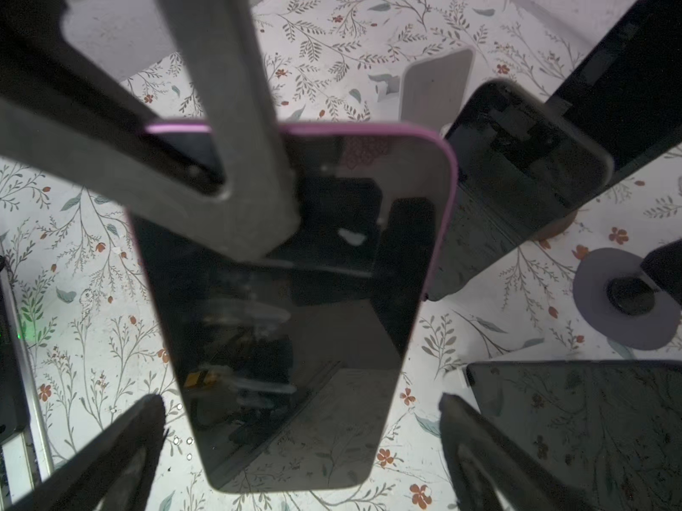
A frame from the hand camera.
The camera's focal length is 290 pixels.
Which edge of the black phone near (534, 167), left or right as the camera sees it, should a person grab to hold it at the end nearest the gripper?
left

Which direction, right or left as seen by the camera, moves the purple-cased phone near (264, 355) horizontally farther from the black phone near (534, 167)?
left

